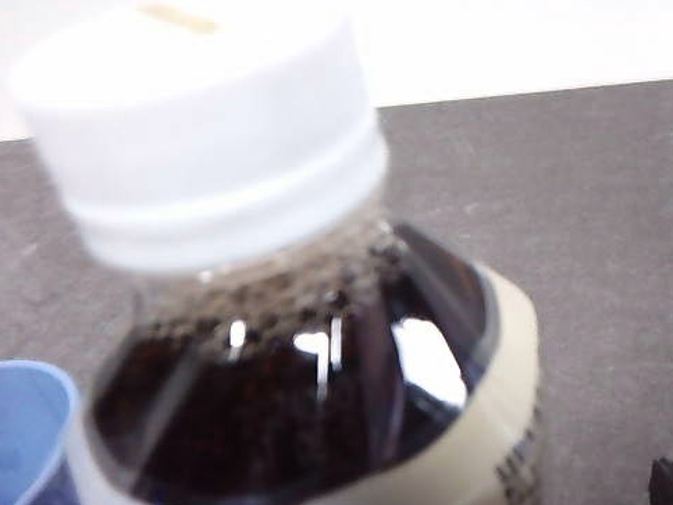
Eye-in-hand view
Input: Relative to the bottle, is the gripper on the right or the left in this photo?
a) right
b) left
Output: a
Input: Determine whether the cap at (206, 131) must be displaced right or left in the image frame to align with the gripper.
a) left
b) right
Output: b
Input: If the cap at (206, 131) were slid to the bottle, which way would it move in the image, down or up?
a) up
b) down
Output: b
